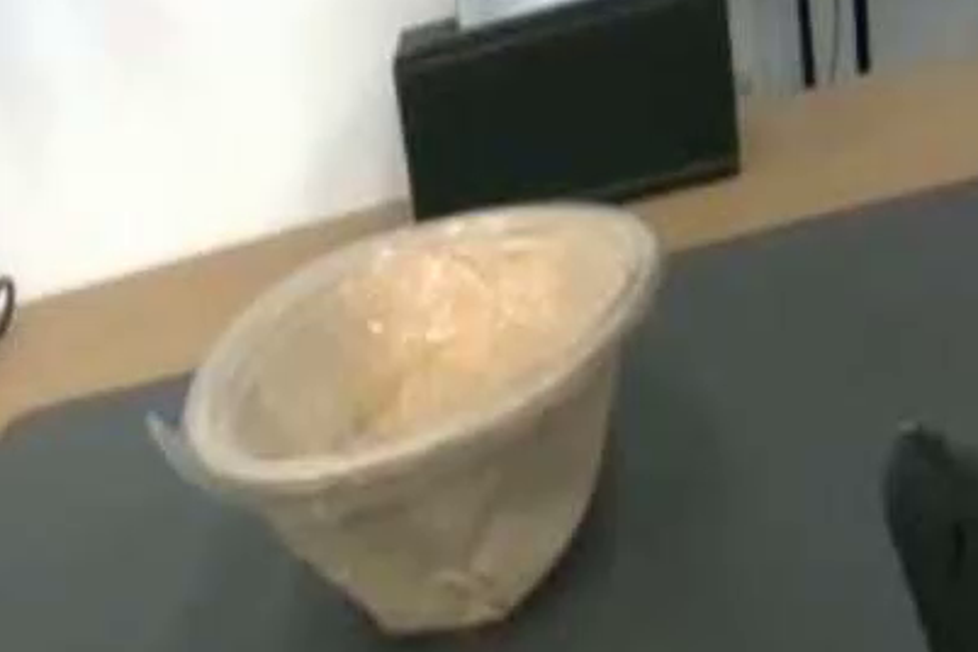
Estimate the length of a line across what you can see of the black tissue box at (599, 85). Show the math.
Actual size ~ 19.3 cm
Edge pixels: (401, 114), (731, 66)
Size in the image = sqrt((731 - 401)**2 + (114 - 66)**2) = 333 px
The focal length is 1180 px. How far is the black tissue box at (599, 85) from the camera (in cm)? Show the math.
Distance = focal length * actual size / size in the image = 1180 * 19.3 / 333 = 68.4 cm
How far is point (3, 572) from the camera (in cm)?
51.1
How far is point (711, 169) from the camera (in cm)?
70.0
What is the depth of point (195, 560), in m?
0.473
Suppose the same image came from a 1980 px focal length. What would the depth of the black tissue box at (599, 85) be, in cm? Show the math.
Distance = focal length * actual size / size in the image = 1980 * 19.3 / 333 = 114.8 cm
